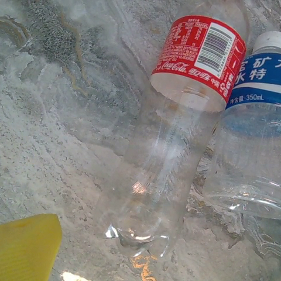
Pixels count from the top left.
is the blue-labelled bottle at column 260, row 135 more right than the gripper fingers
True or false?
true
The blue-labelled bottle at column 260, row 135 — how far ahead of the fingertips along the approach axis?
Roughly 0.076 m.
